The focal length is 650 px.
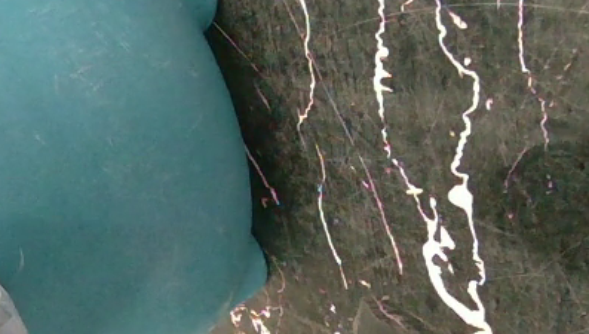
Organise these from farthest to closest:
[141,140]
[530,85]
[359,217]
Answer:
1. [359,217]
2. [141,140]
3. [530,85]

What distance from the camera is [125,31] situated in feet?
0.604

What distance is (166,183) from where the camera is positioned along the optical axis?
0.190 metres

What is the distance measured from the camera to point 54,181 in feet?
0.534

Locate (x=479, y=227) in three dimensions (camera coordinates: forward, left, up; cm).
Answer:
(17.4, -4.7, -1.6)

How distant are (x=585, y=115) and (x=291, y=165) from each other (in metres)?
0.101

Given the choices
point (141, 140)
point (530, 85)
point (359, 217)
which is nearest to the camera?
point (530, 85)

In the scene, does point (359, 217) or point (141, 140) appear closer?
point (141, 140)

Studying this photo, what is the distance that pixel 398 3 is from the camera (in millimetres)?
164

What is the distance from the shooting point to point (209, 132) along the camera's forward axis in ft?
0.672

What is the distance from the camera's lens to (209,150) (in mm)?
205

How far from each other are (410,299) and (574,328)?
52mm

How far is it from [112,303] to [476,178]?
0.103 meters

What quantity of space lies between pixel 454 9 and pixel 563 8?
0.079ft

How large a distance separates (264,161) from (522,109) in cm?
10.1

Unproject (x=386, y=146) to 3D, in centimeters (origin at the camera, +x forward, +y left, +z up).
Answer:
(18.6, -2.5, 0.5)

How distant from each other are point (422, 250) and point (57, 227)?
0.341 ft

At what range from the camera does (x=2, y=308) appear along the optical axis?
12.9 cm

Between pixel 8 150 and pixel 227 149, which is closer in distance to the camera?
pixel 8 150

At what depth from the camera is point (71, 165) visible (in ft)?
0.548

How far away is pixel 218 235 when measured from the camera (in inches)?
8.29

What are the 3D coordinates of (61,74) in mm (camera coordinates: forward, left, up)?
(169, 62, 25)
